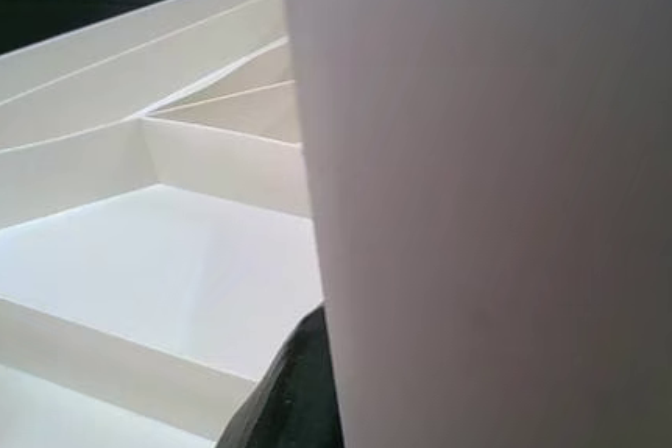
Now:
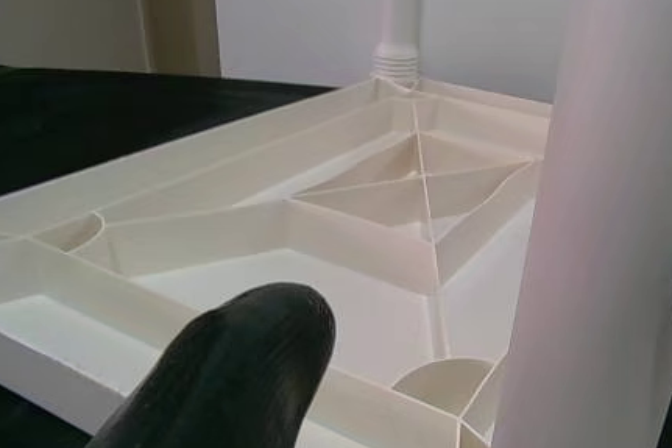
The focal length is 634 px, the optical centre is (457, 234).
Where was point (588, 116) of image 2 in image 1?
moved
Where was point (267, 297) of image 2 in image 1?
on the gripper
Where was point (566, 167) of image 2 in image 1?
moved
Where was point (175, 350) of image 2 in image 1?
on the gripper
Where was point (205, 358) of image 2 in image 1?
on the gripper
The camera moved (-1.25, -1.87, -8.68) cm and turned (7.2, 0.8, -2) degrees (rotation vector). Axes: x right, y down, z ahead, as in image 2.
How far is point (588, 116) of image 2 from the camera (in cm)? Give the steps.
Match in image 1: it moved, so can't triangulate
Depth ≈ 9.9 cm
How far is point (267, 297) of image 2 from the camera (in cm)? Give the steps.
Match in image 1: it moves with the camera, so can't triangulate
Depth ≈ 9.2 cm
